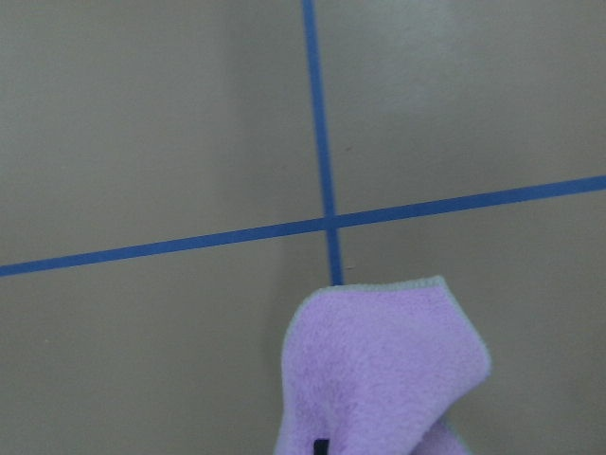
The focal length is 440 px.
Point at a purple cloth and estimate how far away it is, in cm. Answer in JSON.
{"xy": [380, 357], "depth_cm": 18.6}
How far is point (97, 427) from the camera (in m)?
0.393
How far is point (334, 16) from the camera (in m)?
0.367
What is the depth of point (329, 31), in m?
0.368
